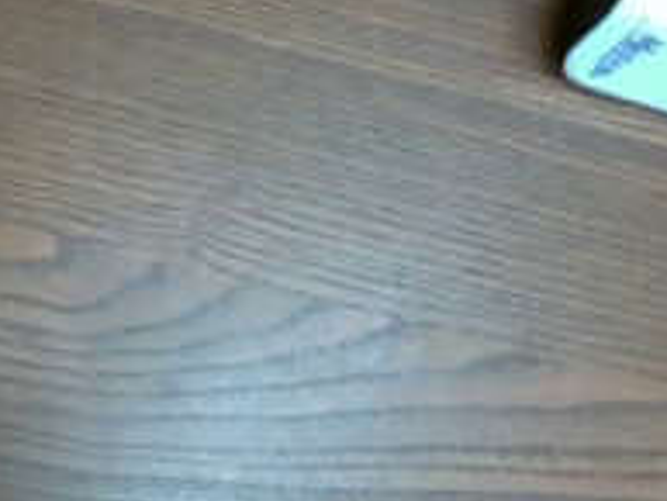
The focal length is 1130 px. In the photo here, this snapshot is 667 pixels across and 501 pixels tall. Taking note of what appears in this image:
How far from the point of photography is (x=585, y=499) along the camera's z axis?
0.445m

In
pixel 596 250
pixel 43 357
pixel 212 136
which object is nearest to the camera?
pixel 43 357

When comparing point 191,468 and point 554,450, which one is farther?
point 554,450

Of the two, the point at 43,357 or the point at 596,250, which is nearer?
the point at 43,357

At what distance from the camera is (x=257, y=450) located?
41.0 centimetres

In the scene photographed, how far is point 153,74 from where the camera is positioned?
16.58 inches

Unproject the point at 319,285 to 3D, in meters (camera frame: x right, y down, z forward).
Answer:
(-0.006, 0.013, 0.427)

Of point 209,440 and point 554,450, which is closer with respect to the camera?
point 209,440

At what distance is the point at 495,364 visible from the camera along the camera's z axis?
1.453 ft

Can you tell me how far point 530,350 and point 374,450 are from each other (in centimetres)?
7.2

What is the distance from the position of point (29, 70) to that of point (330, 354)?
15.2 cm

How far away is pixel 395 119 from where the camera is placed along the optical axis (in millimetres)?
446

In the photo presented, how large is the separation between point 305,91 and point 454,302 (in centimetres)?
9.7

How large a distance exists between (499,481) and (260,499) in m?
0.092

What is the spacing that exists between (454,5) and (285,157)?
0.296 ft

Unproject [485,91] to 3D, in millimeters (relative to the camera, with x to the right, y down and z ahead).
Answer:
(55, -59, 459)

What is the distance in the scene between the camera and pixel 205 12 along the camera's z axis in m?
0.431

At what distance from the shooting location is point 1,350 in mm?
388

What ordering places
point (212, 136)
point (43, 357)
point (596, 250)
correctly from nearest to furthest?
1. point (43, 357)
2. point (212, 136)
3. point (596, 250)

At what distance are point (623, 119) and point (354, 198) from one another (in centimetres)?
11.3

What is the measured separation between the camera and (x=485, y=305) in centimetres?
44.5

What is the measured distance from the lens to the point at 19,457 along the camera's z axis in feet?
1.259

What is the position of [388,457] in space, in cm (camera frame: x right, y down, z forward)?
(2.0, 7.7, 42.5)
